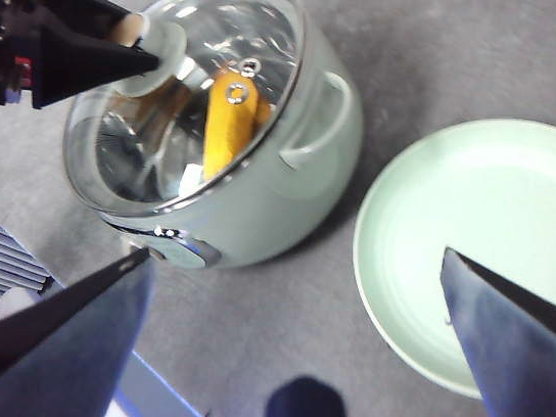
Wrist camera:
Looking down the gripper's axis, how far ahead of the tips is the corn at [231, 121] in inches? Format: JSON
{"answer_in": 11.2}
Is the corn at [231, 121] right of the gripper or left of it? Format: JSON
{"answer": "left"}
